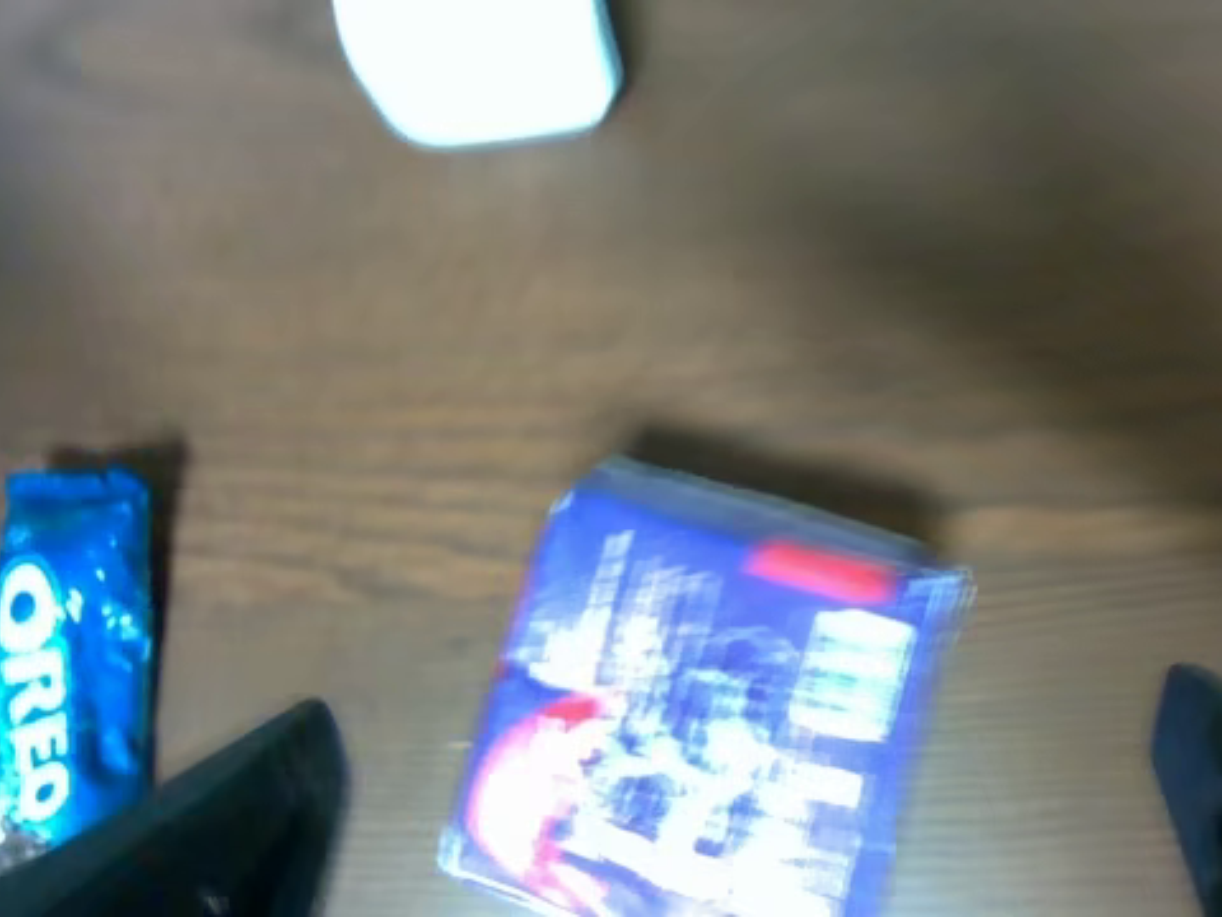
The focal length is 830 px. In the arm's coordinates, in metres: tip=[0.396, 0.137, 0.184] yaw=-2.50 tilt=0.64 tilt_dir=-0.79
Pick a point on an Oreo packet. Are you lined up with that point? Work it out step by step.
Oreo packet: pixel (62, 765)
Spot straight below the gripper: (779, 682)
Gap right in the image ~ -0.245 m
Gap up in the image ~ -0.033 m
Image right, in the arm's axes = (cos(yaw), sin(yaw)) = (cos(-2.50), sin(-2.50)) = (-0.801, -0.598)
Image up, in the arm's axes = (-sin(yaw), cos(yaw)) = (0.598, -0.801)
Move = gap right * image right + gap up * image up = -0.245 * (-0.801, -0.598) + (-0.033) * (0.598, -0.801) = (0.177, 0.173) m
New position = tip + move = (0.396, 0.137) + (0.177, 0.173) = (0.573, 0.310) m
Distance to move = sqrt(0.177**2 + 0.173**2) = 0.248 m
Lined up (within 0.02 m)? 0.248 >= 0.02, so no
